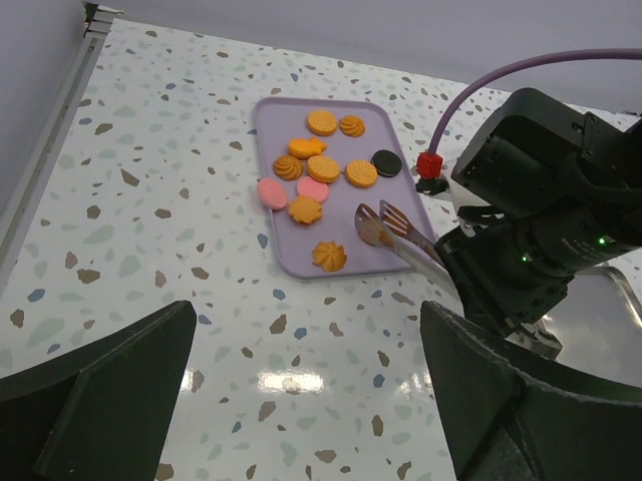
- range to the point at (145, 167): 49.5 cm
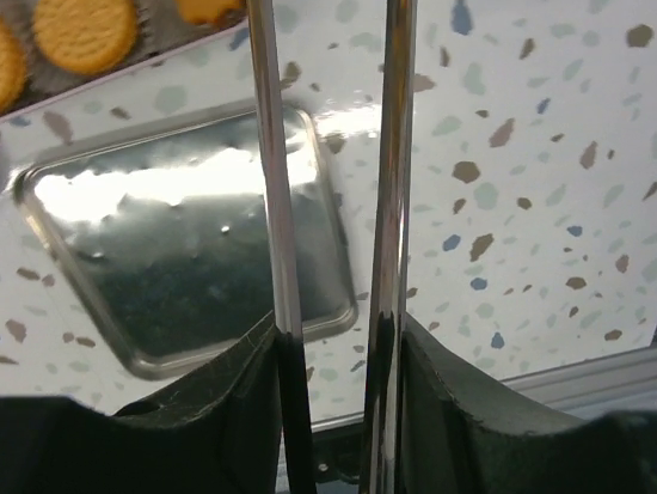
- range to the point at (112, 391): 38.6 cm
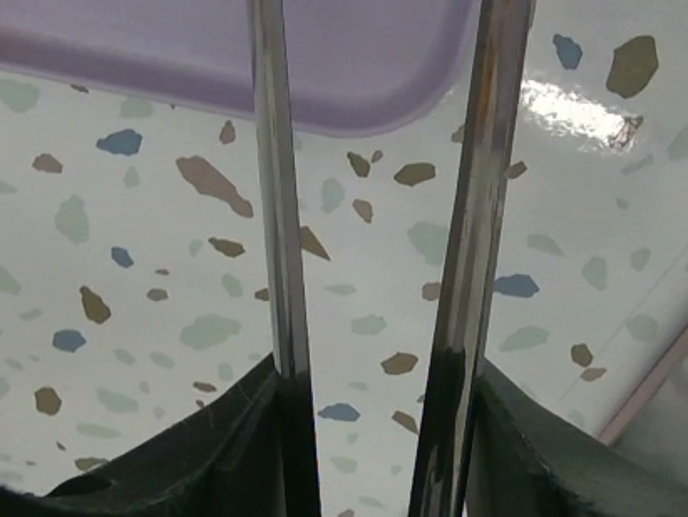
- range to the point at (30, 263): 26.1 cm
